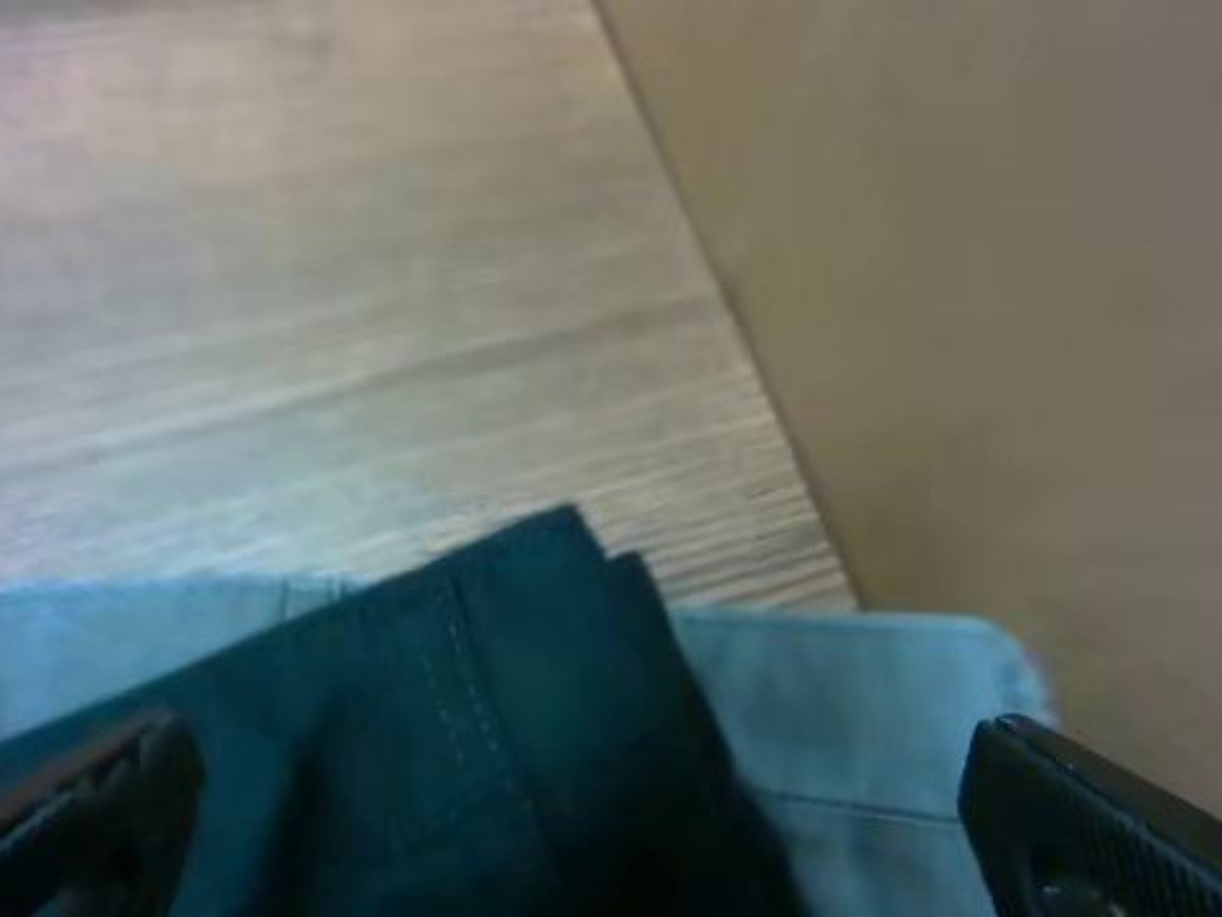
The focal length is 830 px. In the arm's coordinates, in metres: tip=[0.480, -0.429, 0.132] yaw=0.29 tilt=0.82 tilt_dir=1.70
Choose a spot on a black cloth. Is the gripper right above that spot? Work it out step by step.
Black cloth: at (467, 755)
Where the gripper would land: (528, 766)
Offset right in the picture ≈ -0.010 m
Offset up in the picture ≈ 0.002 m
Picture right, in the arm's axes = (cos(yaw), sin(yaw)) = (cos(0.29), sin(0.29)) = (0.958, 0.286)
Picture up, in the arm's axes = (-sin(yaw), cos(yaw)) = (-0.286, 0.958)
Move = offset right * picture right + offset up * picture up = -0.010 * (0.958, 0.286) + 0.002 * (-0.286, 0.958) = (-0.010, -0.001) m
Goal = tip + move = (0.480, -0.429) + (-0.010, -0.001) = (0.470, -0.430) m
Length of the move = sqrt((-0.010)^2 + (-0.001)^2) = 0.010 m
Lined up (within 0.02 m)? 0.010 < 0.02, so yes
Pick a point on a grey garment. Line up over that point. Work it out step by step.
Grey garment: at (851, 696)
Where the gripper would land: (528, 766)
Offset right in the picture ≈ 0.062 m
Offset up in the picture ≈ 0.013 m
Picture right, in the arm's axes = (cos(yaw), sin(yaw)) = (cos(0.29), sin(0.29)) = (0.958, 0.286)
Picture up, in the arm's axes = (-sin(yaw), cos(yaw)) = (-0.286, 0.958)
Move = offset right * picture right + offset up * picture up = 0.062 * (0.958, 0.286) + 0.013 * (-0.286, 0.958) = (0.056, 0.030) m
Goal = tip + move = (0.480, -0.429) + (0.056, 0.030) = (0.536, -0.399) m
Length of the move = sqrt(0.056^2 + 0.030^2) = 0.064 m
Lined up before moving (within 0.02 m)? 0.064 >= 0.02, so no
